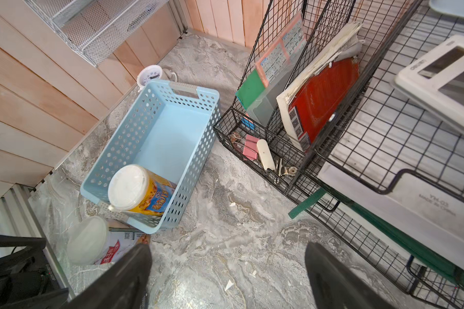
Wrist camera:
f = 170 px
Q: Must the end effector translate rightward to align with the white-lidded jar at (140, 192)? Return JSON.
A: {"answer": false}
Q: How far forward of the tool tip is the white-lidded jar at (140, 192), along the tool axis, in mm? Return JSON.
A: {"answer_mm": 148}
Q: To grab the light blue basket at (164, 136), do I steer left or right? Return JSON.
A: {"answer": "left"}
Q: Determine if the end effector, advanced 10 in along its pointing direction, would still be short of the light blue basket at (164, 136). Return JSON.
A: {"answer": true}
